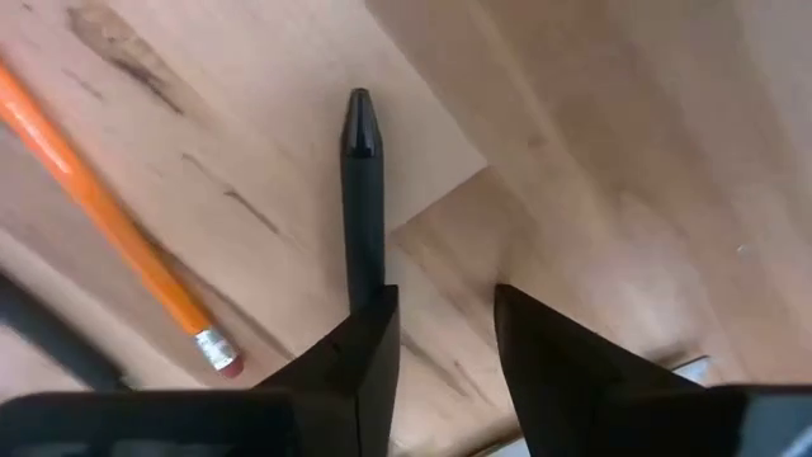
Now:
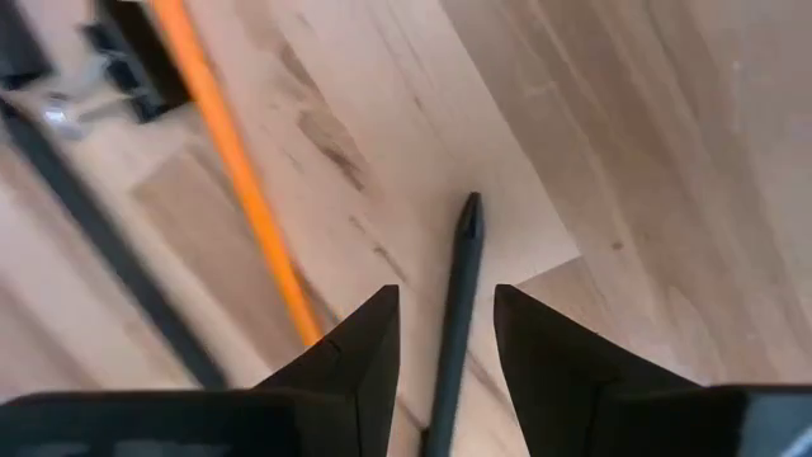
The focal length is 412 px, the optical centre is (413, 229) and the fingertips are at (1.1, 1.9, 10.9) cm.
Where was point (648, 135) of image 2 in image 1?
out of view
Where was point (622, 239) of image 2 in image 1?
[543, 134]
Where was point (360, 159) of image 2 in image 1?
[165, 69]
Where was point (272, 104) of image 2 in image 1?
[24, 4]
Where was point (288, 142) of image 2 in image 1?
[66, 56]
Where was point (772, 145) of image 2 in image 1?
out of view
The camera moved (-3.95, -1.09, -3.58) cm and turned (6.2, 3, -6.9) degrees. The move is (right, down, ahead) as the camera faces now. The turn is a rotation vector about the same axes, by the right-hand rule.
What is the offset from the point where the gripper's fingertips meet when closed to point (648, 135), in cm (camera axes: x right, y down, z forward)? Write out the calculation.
In image 1: out of view, so can't triangulate
Depth ≈ 11.4 cm
Right of the camera = (x − centre x) × depth / focal length = (648 − 413) × 11.4 / 412 = 6.5 cm
Down from the camera = (y − centre y) × depth / focal length = (135 − 229) × 11.4 / 412 = -2.6 cm
Offset = (right, down, depth) − fingertips = (6.5, -2.6, 11.4) − (1.1, 1.9, 10.9) = (5.4, -4.5, 0.5) cm
Would closing now pinch that exact spot? no
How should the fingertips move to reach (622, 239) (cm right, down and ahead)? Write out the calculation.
In image 1: (543, 134)
Lens distortion: small
Corrected for the turn = (543, 134) rotated by (-6.2, -3, 6.9) degrees = (525, 195)
Disparity in x = 525 − 622 = -97 px
Pixels from centre = 525 − 413 = 112 px
Depth = (focal length × move right − pixels from centre × move ahead) / disparity = (412 × (-3.95) − 112 × (-3.58)) / (-97) = (-1627.4 − (-400.96)) / (-97) = -1226.44 / (-97) = 12.6 cm
Right of the camera = (x − centre x) × depth / focal length = (622 − 413) × 12.6 / 412 = 6.4 cm
Down from the camera = (y − centre y) × depth / focal length = (239 − 229) × 12.6 / 412 = 0.3 cm
Offset = (right, down, depth) − fingertips = (6.4, 0.3, 12.6) − (1.1, 1.9, 10.9) = (5.3, -1.6, 1.7) cm
Would closing now pinch that exact spot? no
